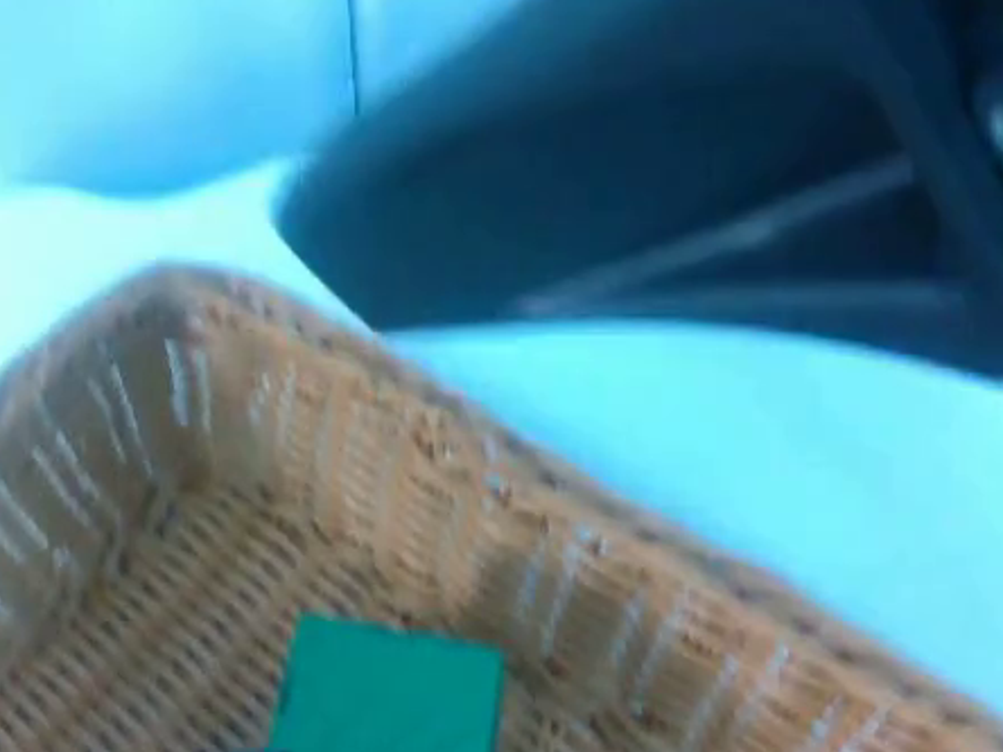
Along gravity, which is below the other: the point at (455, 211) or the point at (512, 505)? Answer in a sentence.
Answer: It's the point at (512, 505).
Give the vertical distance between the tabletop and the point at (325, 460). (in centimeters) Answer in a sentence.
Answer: Its height is 3.5 cm.
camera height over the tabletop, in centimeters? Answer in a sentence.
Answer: It's 35.6 cm up.
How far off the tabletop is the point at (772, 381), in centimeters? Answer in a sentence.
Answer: It's 0.0 cm up.
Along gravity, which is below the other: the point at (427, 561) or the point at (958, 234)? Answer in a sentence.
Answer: It's the point at (427, 561).
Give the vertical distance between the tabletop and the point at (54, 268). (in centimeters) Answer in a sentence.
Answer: Its height is 0.0 cm.
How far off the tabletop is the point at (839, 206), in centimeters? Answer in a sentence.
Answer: It's 25.9 cm up.
